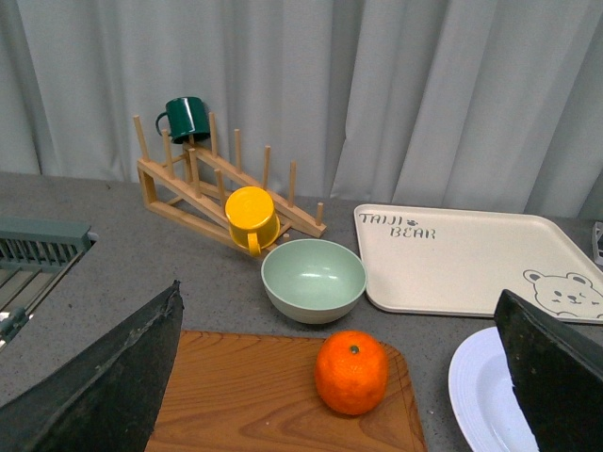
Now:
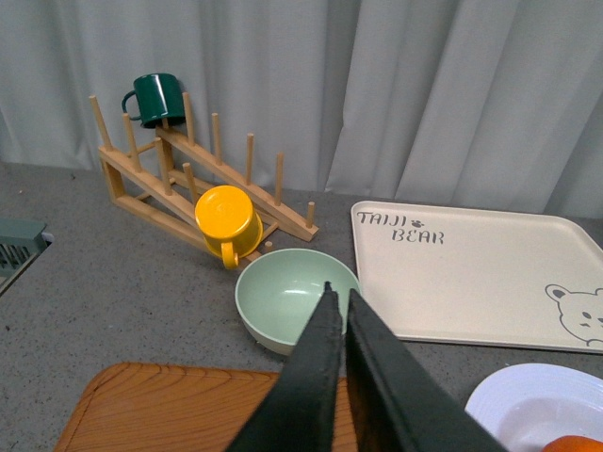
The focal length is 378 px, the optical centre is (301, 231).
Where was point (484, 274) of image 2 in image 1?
[471, 262]
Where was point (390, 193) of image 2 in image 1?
[388, 198]
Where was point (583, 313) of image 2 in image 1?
[555, 291]
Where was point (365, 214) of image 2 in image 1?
[366, 215]
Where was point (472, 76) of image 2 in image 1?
[454, 95]
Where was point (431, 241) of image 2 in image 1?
[424, 236]
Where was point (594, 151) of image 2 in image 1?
[563, 157]
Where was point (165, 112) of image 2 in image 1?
[192, 129]
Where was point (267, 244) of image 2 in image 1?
[285, 235]
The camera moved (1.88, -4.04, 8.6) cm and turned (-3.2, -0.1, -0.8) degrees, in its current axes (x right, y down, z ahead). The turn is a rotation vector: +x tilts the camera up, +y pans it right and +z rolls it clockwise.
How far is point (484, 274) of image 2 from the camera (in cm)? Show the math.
Match in image 1: (471, 262)
Lens distortion: small
With the camera's turn undone = (471, 262) rotated by (3.2, 0.1, 0.8) degrees = (471, 243)
Disparity in y = 243 − 274 = -31 px
Pixels from centre = 243 − 231 = 12 px
Depth = (focal length × move down − pixels from centre × move ahead) / disparity = (378 × (-4.04) − 12 × 8.6) / (-31) = (-1527.12 − 103.2) / (-31) = -1630.32 / (-31) = 52.6 cm
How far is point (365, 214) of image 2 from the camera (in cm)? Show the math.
Match in image 1: (366, 215)
Lens distortion: small
With the camera's turn undone = (366, 215) rotated by (3.2, 0.1, 0.8) degrees = (367, 195)
Disparity in y = 195 − 214 = -19 px
Pixels from centre = 195 − 231 = -36 px
Depth = (focal length × move down − pixels from centre × move ahead) / disparity = (378 × (-4.04) − (-36) × 8.6) / (-19) = (-1527.12 − (-309.6)) / (-19) = -1217.52 / (-19) = 64.1 cm
